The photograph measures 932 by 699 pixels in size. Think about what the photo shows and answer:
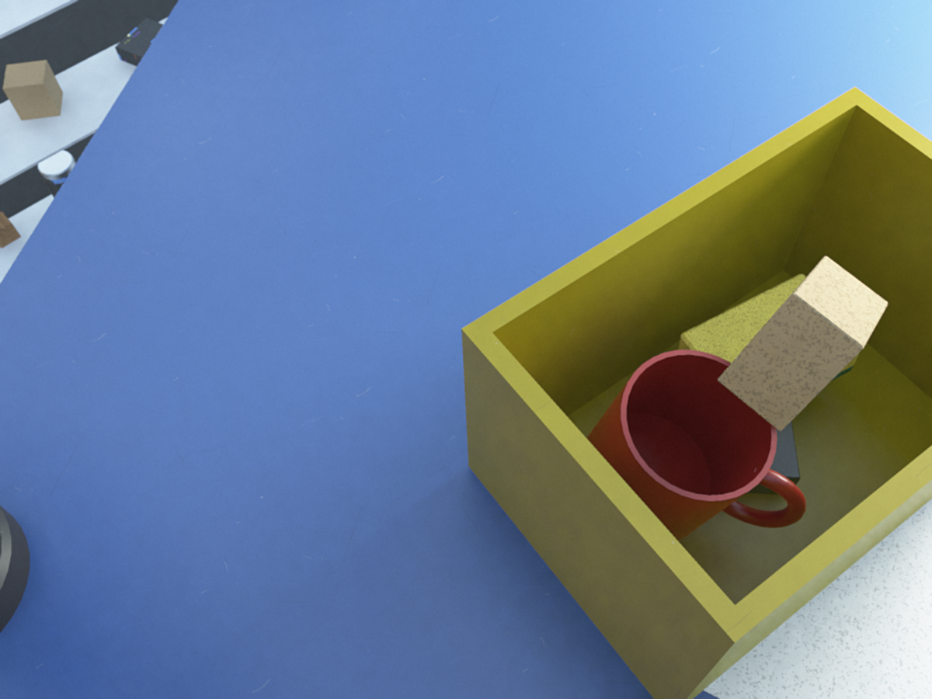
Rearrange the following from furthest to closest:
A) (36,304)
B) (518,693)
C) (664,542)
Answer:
(36,304) > (518,693) > (664,542)

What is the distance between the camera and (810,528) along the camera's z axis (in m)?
0.59

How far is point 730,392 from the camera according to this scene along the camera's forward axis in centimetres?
53.0

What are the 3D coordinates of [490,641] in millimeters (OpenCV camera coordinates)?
(15, 179, 562)

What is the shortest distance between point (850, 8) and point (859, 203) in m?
0.36

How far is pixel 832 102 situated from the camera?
561mm

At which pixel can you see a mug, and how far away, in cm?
(692, 445), 58.7 cm

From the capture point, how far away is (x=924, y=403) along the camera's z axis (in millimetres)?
638

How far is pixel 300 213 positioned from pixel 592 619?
0.39 meters

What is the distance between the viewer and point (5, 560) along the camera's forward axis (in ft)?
1.85

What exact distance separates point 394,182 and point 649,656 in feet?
1.42

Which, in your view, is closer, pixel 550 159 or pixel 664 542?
pixel 664 542

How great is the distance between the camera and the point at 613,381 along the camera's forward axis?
0.65 m

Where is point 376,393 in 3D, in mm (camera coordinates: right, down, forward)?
(-64, 31, 657)

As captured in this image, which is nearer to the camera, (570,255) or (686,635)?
(686,635)

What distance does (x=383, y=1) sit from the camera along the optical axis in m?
0.89

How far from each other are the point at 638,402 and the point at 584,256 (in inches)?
4.63

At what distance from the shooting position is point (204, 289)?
709 millimetres
